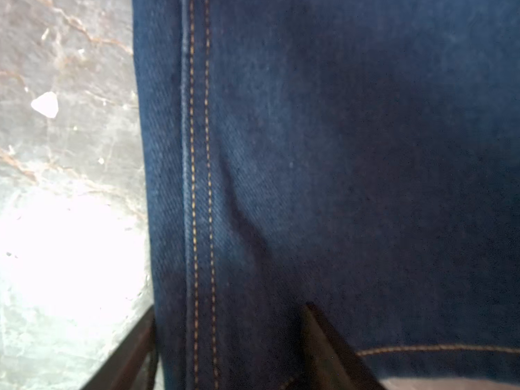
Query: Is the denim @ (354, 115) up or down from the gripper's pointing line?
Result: up
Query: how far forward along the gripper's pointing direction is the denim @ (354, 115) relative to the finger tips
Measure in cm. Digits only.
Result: 4.0
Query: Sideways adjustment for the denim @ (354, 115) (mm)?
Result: 55 right
